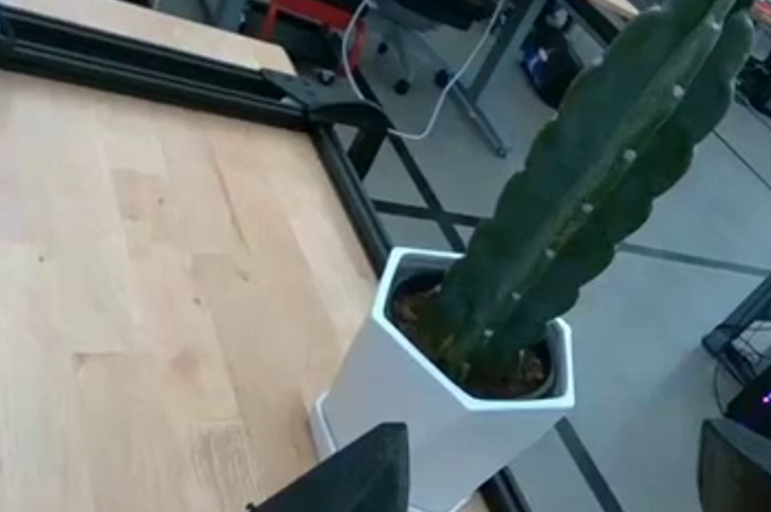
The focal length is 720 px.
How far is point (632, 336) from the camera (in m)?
2.722
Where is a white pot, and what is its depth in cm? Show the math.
Position in the image: (471, 433)
Endpoints: (355, 345), (521, 449)
Apparent size = √((521 - 355)² + (449 - 345)²) = 196 px
True size ≈ 11.4 cm
Depth = focal length · true size / apparent size = 720 · 11.4 / 196 = 41.9 cm
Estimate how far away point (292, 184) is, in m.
0.687
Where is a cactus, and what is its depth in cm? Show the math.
Position in the image: (643, 107)
Endpoints: (538, 136), (649, 213)
Apparent size = √((649 - 538)² + (213 - 136)²) = 135 px
True size ≈ 6.7 cm
Depth = focal length · true size / apparent size = 720 · 6.7 / 135 = 35.7 cm
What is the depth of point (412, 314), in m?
0.429
